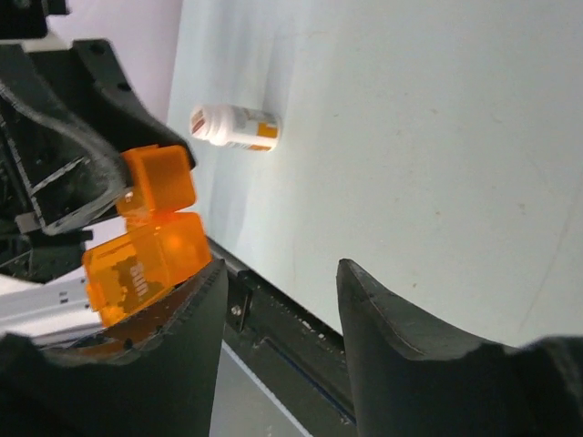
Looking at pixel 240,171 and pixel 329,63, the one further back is pixel 240,171.
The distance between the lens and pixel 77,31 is 0.648 metres.
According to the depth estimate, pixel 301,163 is 0.469 metres from the camera.
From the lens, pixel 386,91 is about 0.378 metres away.
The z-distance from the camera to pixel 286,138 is 0.490 metres.
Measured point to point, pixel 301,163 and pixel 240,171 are 0.128 metres apart.
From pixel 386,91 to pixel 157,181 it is 0.285 metres.
